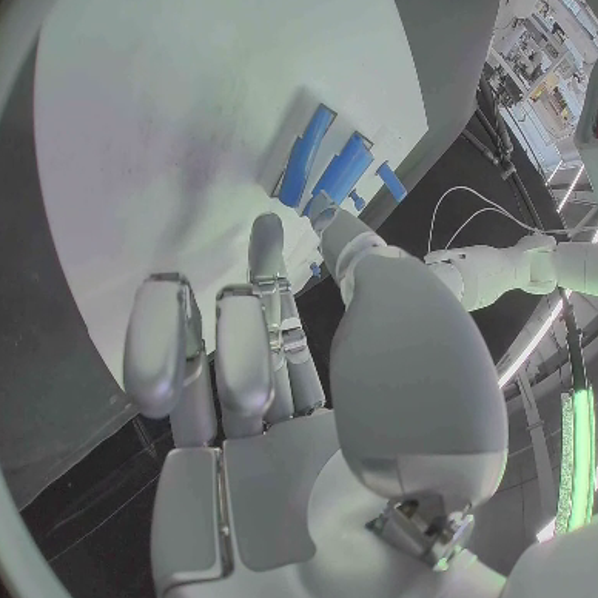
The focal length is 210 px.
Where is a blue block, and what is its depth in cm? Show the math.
Position in the image: (307, 153)
Endpoints: (285, 202), (325, 105)
Size in pixels = √((325 − 285)² + (202 − 105)²) = 105 px
Physical size ≈ 5.1 cm
Depth = focal length × physical size / size in pixels = 210 × 5.1 / 105 = 10.2 cm
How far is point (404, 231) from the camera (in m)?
0.71
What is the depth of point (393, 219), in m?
0.71
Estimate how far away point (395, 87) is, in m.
0.14
